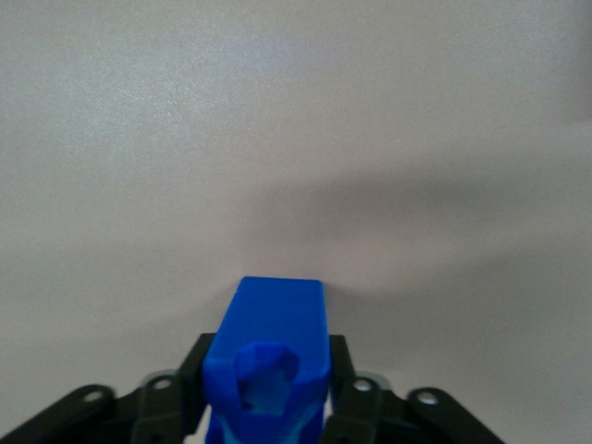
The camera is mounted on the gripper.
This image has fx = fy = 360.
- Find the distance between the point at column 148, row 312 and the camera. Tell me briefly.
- That's 202mm.
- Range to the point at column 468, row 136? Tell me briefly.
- Depth: 177mm.
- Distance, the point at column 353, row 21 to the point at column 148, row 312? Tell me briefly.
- Straight line: 187mm.
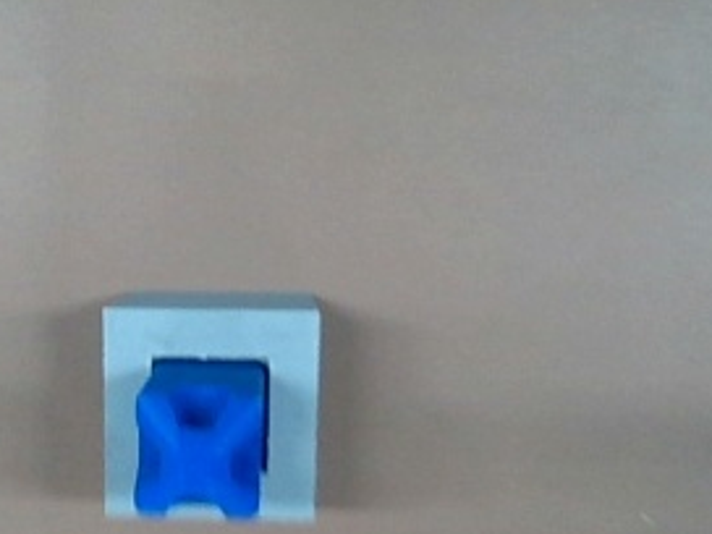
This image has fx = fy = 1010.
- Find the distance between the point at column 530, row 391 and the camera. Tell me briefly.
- That's 519mm.
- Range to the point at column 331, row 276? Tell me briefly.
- Depth: 505mm.
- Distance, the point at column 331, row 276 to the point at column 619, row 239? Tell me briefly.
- Straight line: 141mm.
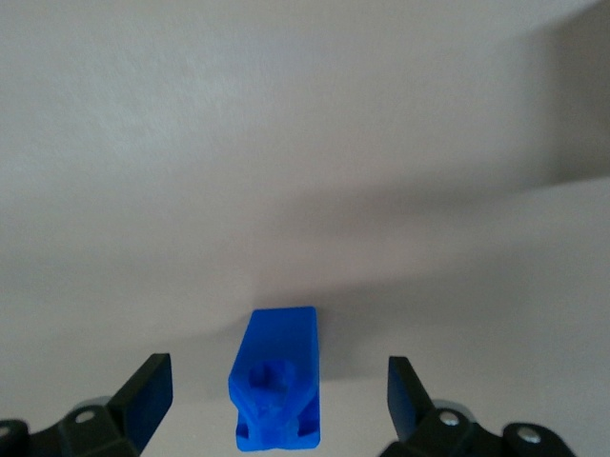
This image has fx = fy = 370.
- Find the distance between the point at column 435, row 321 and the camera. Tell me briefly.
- That's 261mm.
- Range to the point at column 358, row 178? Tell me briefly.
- Depth: 240mm.
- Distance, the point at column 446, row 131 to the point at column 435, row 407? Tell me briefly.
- Straight line: 179mm.
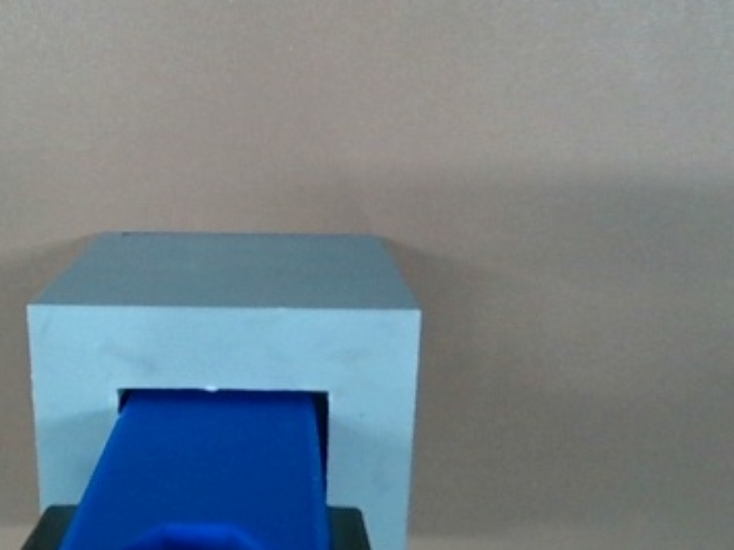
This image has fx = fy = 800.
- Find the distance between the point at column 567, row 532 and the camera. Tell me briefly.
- That's 295mm.
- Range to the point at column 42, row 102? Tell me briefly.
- Depth: 235mm.
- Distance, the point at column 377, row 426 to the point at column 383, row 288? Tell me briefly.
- Straight line: 35mm.
